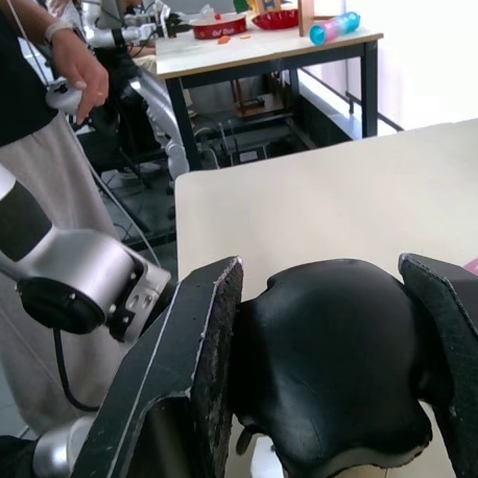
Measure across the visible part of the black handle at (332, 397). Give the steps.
True size ≈ 4.1 cm
Opposite edges: (316, 262), (342, 471)
Size in pixels = √((342 − 316)² + (471 − 262)²) = 211 px
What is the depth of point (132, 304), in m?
0.331
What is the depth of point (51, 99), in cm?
75.7
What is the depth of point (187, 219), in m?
0.729
